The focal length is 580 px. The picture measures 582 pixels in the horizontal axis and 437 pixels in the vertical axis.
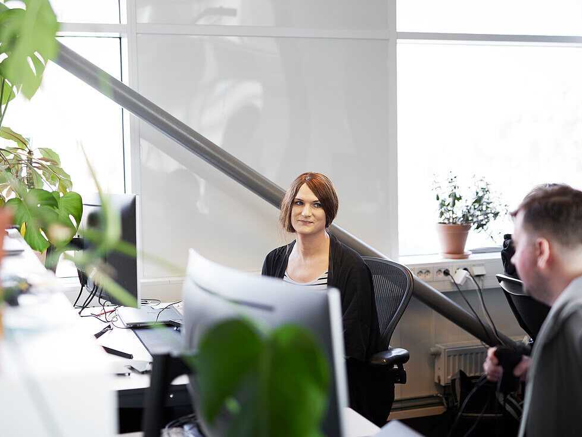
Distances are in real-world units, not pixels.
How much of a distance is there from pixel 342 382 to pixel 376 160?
2.57m

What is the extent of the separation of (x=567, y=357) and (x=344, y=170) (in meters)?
2.17

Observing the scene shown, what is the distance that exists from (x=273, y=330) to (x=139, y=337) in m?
1.91

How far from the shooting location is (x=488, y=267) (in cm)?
349

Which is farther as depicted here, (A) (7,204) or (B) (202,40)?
(B) (202,40)

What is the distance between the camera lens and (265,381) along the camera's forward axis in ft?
1.12

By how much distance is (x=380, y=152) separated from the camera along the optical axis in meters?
3.36

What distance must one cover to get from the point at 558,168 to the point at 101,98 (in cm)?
299

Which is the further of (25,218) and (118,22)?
(118,22)

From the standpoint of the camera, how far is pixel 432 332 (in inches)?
136

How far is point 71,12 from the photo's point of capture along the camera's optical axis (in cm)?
295

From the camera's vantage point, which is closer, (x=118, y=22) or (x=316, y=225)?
(x=316, y=225)

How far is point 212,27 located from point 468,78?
1.75 metres

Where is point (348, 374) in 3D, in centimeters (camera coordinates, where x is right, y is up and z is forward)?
(23, -61, 226)

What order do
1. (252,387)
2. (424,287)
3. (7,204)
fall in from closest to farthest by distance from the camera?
(252,387), (7,204), (424,287)

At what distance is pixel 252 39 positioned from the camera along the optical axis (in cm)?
310

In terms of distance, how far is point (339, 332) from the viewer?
2.89 feet

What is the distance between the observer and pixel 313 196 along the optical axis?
2.49 meters

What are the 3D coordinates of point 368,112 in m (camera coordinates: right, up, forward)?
(0.45, 0.61, 3.33)

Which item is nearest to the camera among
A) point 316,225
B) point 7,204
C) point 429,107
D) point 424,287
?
point 7,204

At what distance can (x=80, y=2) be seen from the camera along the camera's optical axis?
9.72 feet

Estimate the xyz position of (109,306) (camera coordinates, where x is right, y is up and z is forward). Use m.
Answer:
(-0.85, -0.41, 2.69)

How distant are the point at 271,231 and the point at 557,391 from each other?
6.86 feet
